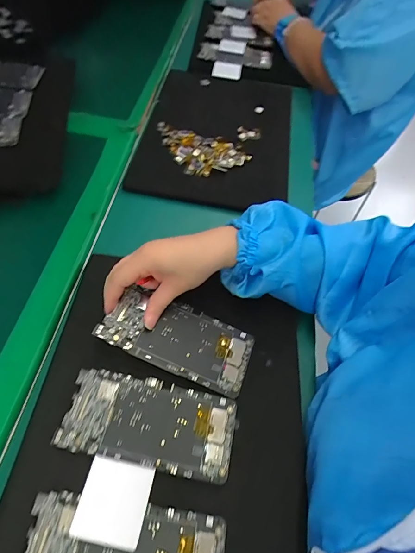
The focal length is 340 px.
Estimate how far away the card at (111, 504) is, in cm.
28.6
